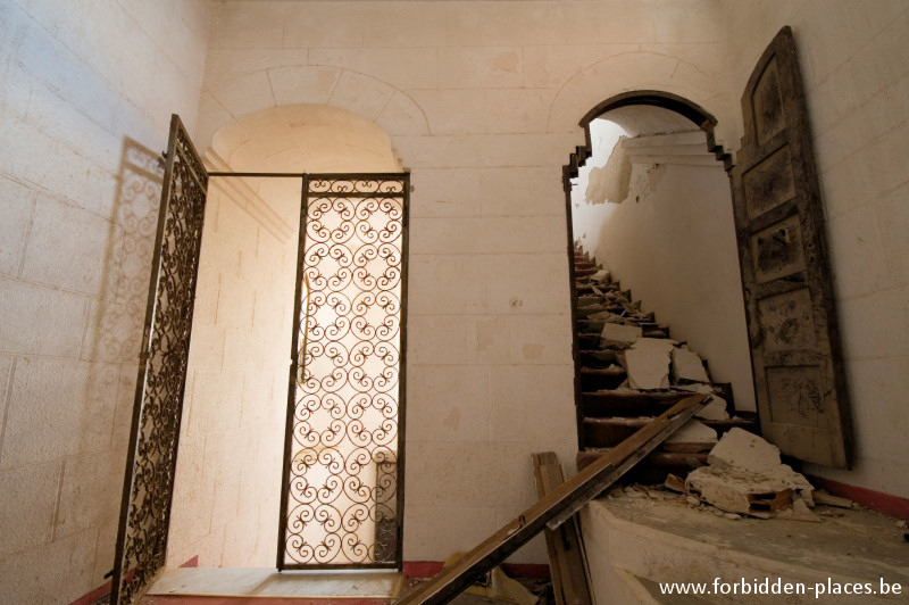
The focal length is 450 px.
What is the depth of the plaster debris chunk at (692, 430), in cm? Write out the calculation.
Edge pixels: (668, 439), (717, 441)
Actual size ≈ 31.5 cm
Apparent size = √((717 - 668)² + (441 - 439)²) = 49 px
Depth = focal length · actual size / apparent size = 450 · 31.5 / 49 = 289.3 cm
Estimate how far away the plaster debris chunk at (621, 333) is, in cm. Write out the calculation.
Edge pixels: (601, 331), (642, 336)
Actual size ≈ 39.5 cm
Apparent size = √((642 - 601)² + (336 - 331)²) = 41 px
Depth = focal length · actual size / apparent size = 450 · 39.5 / 41 = 433.5 cm
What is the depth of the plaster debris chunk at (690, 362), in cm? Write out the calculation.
Edge pixels: (672, 370), (707, 370)
Actual size ≈ 28.8 cm
Apparent size = 707 - 672 = 35 px
Depth = focal length · actual size / apparent size = 450 · 28.8 / 35 = 370.3 cm
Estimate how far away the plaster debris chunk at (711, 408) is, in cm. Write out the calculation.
Edge pixels: (696, 414), (729, 414)
Actual size ≈ 23.8 cm
Apparent size = 729 - 696 = 33 px
Depth = focal length · actual size / apparent size = 450 · 23.8 / 33 = 324.5 cm
